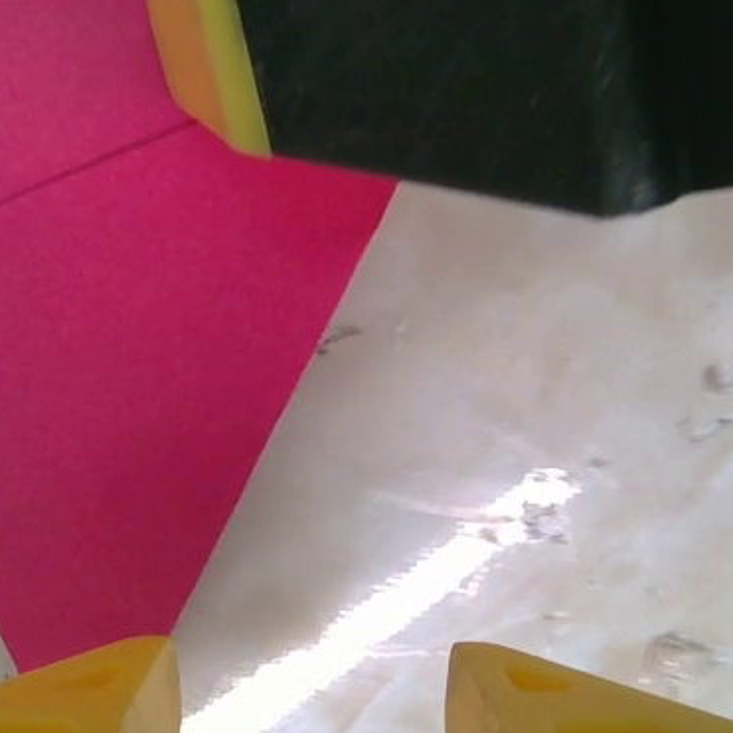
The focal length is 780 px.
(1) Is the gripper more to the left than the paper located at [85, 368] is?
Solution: nope
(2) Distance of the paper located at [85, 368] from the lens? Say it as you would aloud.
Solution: one hundred twenty-four millimetres
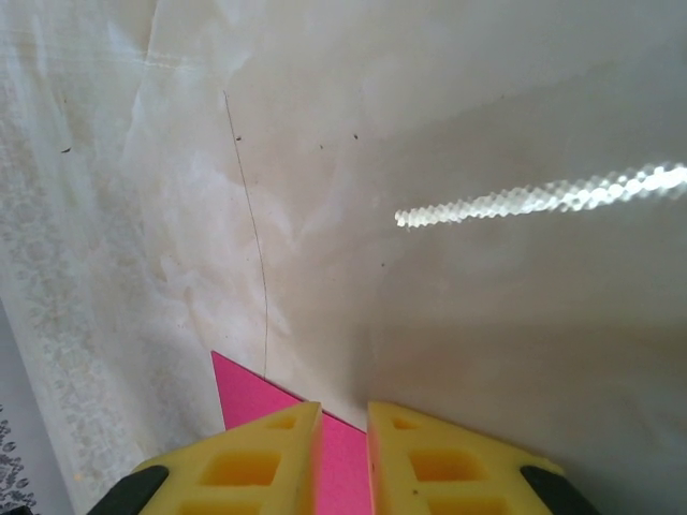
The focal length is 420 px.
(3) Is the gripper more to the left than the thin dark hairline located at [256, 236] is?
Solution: nope
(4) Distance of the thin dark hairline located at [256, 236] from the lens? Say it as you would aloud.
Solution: one hundred six millimetres
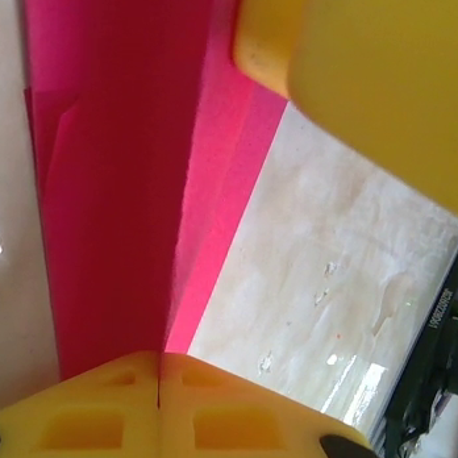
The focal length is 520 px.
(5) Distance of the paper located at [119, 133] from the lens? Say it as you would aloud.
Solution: seventy-eight millimetres
